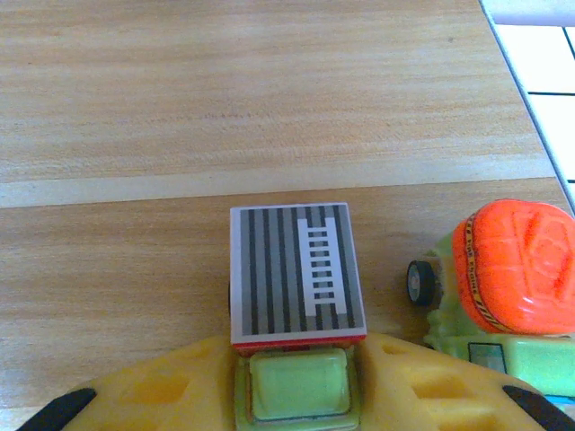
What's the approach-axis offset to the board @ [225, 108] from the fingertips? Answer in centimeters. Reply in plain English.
Roughly 7.3 cm ahead of the tips.
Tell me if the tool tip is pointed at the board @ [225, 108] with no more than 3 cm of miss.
no
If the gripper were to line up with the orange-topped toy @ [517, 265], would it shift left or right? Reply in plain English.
right
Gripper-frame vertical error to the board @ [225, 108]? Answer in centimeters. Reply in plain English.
It's 5.0 cm up in the gripper's frame.
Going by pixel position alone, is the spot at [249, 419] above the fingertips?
No.
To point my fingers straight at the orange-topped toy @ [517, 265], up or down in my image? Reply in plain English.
Should be up.
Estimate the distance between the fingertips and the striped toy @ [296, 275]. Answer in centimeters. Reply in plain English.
approx 3.5 cm
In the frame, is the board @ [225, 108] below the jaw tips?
No.
